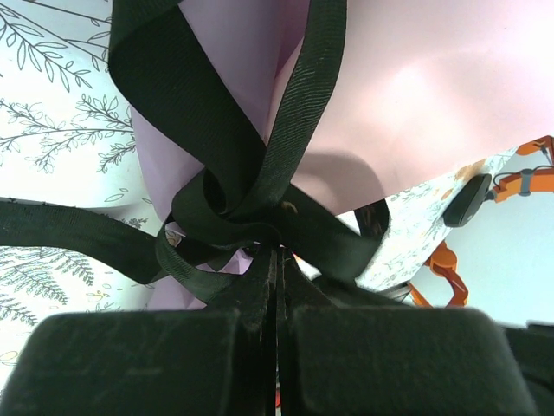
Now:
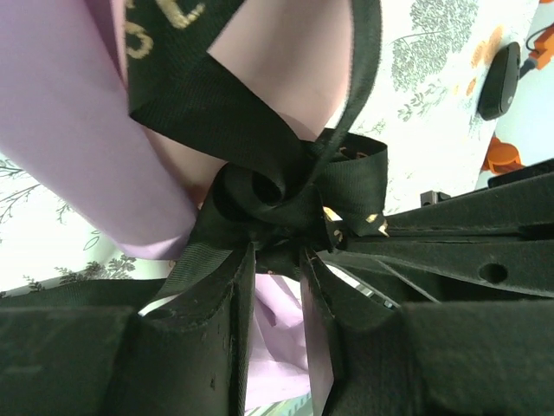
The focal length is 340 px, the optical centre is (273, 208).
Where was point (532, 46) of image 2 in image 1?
[498, 182]
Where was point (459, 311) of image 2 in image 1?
on the gripper
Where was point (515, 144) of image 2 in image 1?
[457, 254]
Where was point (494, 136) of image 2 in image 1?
[444, 241]
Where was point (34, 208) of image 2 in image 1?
[89, 147]
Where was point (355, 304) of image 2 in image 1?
on the gripper
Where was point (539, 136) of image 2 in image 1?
[477, 255]
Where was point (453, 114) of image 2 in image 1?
[425, 210]
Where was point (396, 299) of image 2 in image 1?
hidden
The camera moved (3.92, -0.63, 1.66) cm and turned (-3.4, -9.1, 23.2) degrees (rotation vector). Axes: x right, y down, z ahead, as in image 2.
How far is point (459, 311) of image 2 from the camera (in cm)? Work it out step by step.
Same point in image 1: it moves with the camera, so can't triangulate
Depth ≈ 3.3 cm
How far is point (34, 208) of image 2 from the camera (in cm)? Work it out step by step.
Same point in image 1: (89, 147)
Lens distortion: small
With the camera's turn undone = (89, 147) rotated by (3.4, 9.1, -23.2) degrees = (140, 194)
Disparity in x = 140 - 34 = 106 px
Pixels from centre = 140 - 273 = -133 px
Depth = (focal length * move right - pixels from centre * move ahead) / disparity = (340 * 3.92 - (-133) * 1.66) / 106 = (1332.8 - (-220.78)) / 106 = 1553.58 / 106 = 14.7 cm
